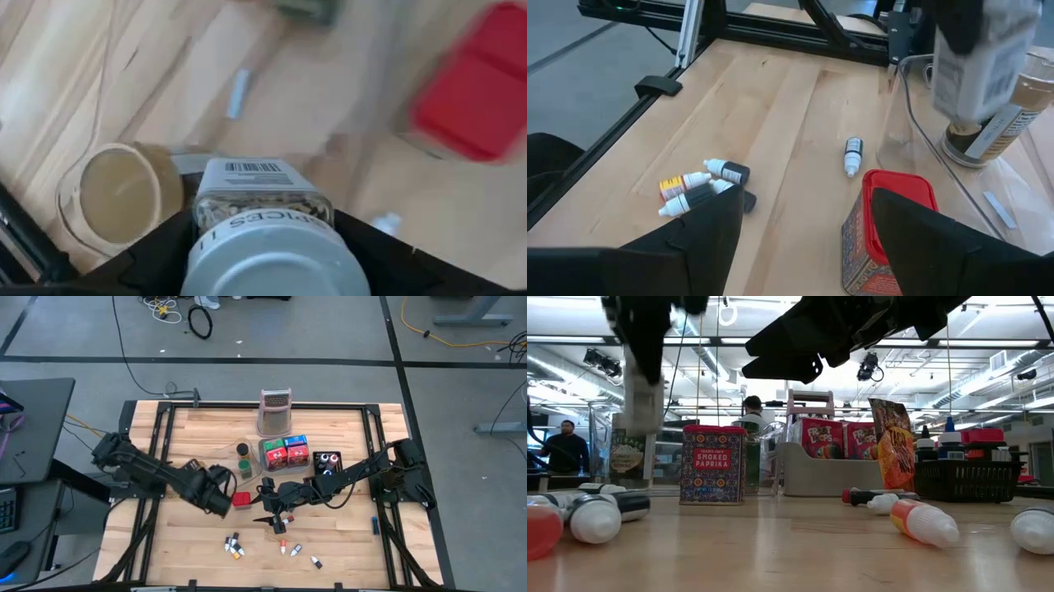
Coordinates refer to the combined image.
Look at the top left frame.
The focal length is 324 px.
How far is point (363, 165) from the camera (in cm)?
24.3
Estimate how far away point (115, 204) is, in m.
0.179
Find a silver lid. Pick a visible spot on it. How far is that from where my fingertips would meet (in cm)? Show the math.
Where the fingertips would meet: pixel (262, 226), depth ~ 11.0 cm
Silver lid: pixel (262, 249), depth ~ 6.6 cm
Forward = object depth - fingertip depth = 6.6 - 11.0 = -4.4 cm
Right of the fingertips ~ -0.4 cm
Down from the fingertips ~ -0.3 cm
Distance = sqrt(forward**2 + right**2 + down**2) = sqrt((-4.4)**2 + (-0.4)**2 + (-0.3)**2) = 4.4 cm
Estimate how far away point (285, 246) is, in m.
0.066
